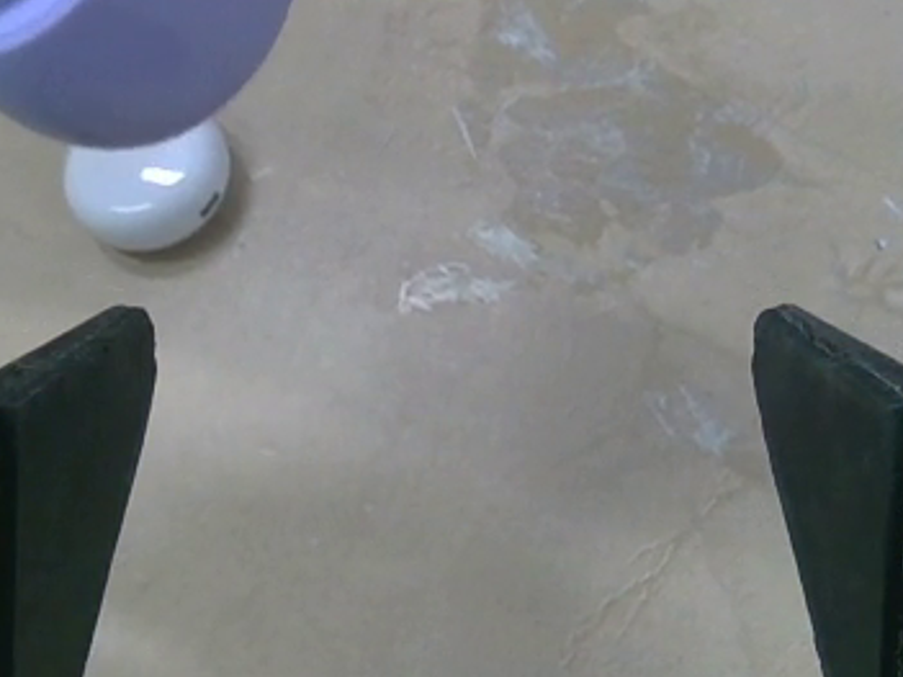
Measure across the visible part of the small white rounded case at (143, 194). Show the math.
Actual size ≈ 4.7 cm
Edge pixels: (70, 208), (229, 178)
Apparent size = sqrt((229 - 70)^2 + (208 - 178)^2) = 162 px
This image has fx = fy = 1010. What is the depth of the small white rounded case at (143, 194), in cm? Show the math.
Depth = focal length * actual size / apparent size = 1010 * 4.7 / 162 = 29.3 cm
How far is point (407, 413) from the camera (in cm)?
27.2
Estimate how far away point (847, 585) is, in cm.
11.5
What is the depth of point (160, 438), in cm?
27.8
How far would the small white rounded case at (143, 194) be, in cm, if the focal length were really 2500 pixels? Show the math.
Depth = focal length * actual size / apparent size = 2500 * 4.7 / 162 = 72.5 cm
